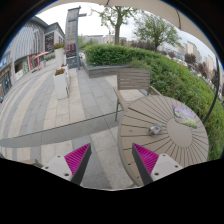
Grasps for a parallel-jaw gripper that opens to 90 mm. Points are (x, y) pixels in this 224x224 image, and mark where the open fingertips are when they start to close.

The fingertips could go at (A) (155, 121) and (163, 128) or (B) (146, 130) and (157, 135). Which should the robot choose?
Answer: B

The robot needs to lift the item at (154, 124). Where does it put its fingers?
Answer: [[151, 125], [160, 133]]

